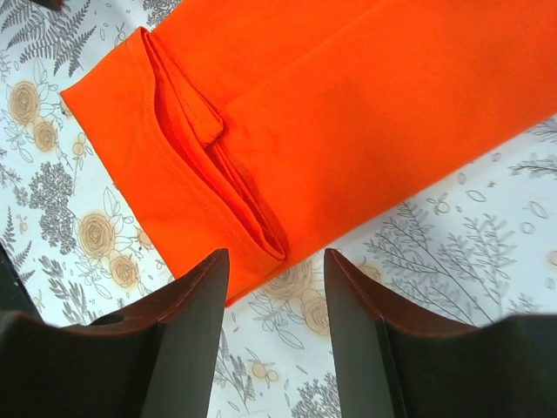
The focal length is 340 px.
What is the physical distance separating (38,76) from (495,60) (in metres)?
0.361

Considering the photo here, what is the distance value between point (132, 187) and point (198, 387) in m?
0.189

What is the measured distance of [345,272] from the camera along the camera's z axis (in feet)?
0.366

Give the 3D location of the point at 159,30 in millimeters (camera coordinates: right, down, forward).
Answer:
(-88, -135, 250)

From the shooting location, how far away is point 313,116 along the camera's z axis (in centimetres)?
21.9

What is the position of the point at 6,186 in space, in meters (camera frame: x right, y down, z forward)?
(-0.266, -0.025, 0.330)

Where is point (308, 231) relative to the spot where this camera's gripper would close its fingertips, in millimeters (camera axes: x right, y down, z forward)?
(21, -7, 76)

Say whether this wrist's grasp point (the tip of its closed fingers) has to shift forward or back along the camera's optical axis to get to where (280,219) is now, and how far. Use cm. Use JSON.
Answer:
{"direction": "forward", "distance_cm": 8.1}

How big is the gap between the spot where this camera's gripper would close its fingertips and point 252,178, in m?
0.096

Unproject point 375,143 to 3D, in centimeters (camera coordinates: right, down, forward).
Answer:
(5.9, -4.2, 20.8)

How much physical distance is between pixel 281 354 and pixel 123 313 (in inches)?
7.41

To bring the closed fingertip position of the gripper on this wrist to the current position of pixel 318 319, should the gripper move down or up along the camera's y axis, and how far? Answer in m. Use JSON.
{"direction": "down", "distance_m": 0.054}

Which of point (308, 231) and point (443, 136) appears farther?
point (308, 231)

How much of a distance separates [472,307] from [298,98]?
167mm

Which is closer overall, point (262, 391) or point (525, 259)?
point (525, 259)

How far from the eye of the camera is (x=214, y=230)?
23.6 cm

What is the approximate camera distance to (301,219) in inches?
8.91

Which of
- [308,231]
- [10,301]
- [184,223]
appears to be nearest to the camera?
[308,231]

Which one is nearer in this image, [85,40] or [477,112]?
[477,112]

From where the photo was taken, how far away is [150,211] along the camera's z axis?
25.3 centimetres

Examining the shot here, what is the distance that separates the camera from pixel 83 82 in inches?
10.00

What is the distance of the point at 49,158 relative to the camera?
0.309 metres

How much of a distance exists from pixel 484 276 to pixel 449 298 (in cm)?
2.4

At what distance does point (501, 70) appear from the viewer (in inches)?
7.22

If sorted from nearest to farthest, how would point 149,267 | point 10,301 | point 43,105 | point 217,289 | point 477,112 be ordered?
point 217,289, point 477,112, point 149,267, point 43,105, point 10,301

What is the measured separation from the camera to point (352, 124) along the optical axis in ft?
0.693

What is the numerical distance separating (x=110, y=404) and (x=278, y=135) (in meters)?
0.193
